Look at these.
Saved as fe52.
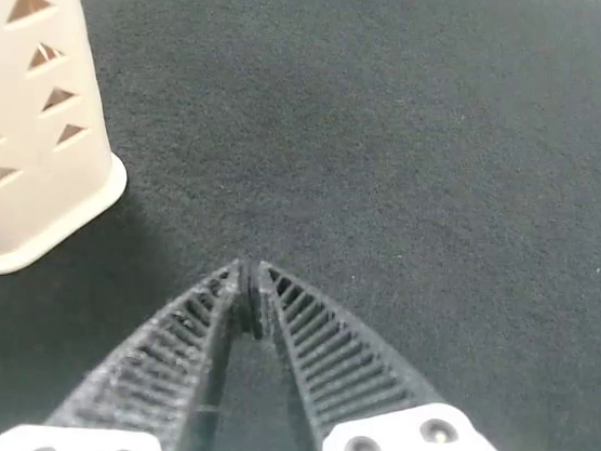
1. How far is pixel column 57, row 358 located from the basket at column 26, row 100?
Approx. 0.088m
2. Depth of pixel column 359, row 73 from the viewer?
Approx. 0.284m
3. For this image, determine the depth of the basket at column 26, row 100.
Approx. 0.150m
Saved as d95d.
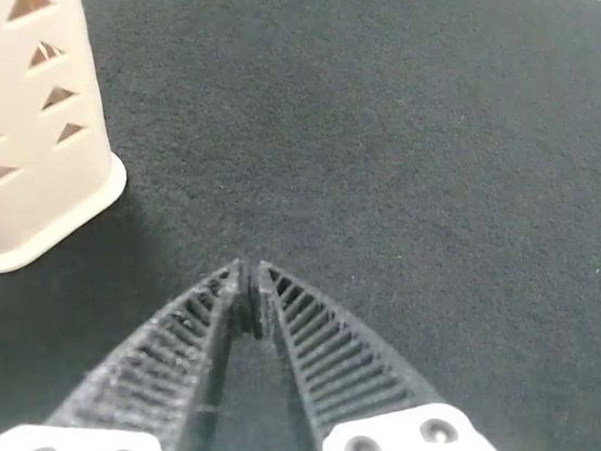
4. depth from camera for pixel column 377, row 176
Approx. 0.242m
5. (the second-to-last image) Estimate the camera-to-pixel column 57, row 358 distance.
Approx. 0.172m
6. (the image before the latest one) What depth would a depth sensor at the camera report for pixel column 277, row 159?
Approx. 0.239m
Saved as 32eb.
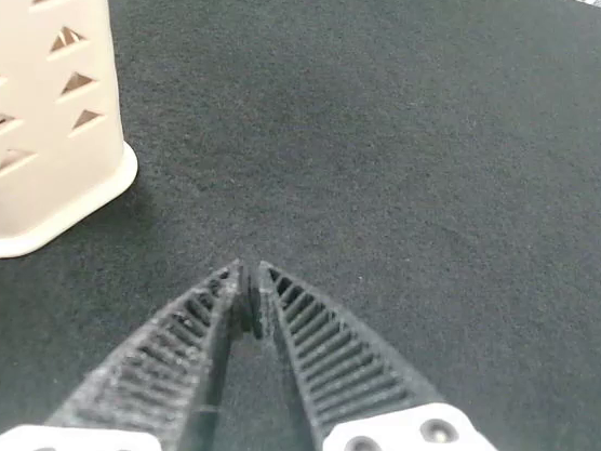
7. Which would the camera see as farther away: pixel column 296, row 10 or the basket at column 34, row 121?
Pixel column 296, row 10
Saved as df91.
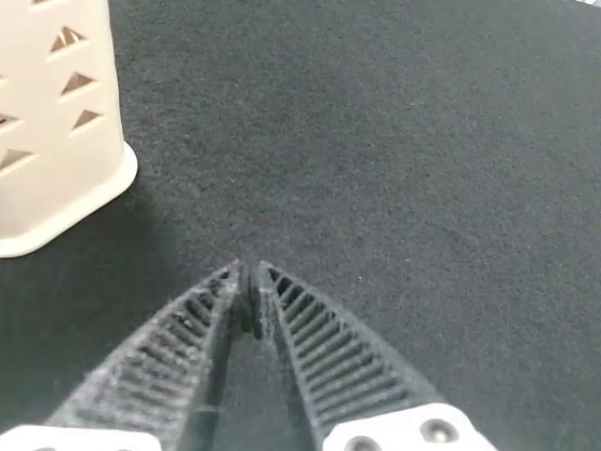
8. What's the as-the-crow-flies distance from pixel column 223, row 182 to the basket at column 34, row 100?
Approx. 0.089m
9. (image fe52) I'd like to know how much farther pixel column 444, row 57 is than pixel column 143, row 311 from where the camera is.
Approx. 0.119m
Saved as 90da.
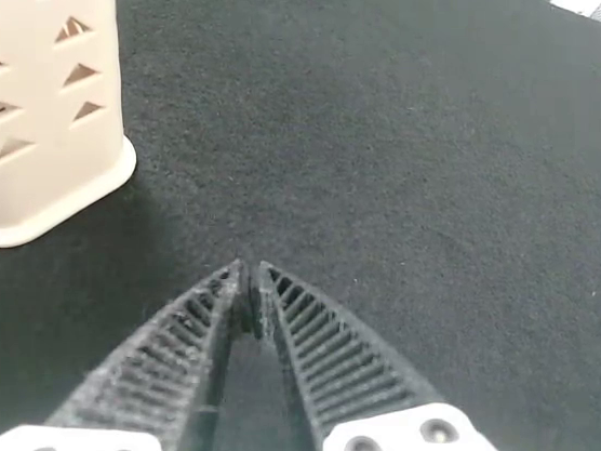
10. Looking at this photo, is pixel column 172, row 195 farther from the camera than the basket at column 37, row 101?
Yes
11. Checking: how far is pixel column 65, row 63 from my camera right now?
Approx. 0.149m
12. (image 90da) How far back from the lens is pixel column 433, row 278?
Approx. 0.219m
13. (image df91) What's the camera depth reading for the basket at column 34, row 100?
Approx. 0.149m
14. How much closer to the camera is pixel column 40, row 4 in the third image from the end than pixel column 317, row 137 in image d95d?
0.120m
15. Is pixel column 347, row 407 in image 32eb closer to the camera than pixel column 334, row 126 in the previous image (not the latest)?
Yes
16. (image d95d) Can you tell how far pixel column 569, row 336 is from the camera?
Approx. 0.210m
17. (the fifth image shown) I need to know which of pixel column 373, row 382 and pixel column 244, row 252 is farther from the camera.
Pixel column 244, row 252
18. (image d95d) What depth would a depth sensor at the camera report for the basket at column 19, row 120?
Approx. 0.152m
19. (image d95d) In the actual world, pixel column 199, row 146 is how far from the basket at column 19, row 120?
Approx. 0.092m
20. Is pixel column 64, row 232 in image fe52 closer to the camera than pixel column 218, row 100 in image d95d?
Yes
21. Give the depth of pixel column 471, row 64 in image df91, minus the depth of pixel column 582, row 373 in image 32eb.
0.101m
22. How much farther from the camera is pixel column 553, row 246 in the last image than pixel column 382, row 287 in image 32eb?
0.037m
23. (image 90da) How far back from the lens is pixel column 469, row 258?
Approx. 0.229m
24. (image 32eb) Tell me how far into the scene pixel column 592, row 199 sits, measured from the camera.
Approx. 0.261m
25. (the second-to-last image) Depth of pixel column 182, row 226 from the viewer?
Approx. 0.205m
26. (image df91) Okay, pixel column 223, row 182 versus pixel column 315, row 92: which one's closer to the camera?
Pixel column 223, row 182
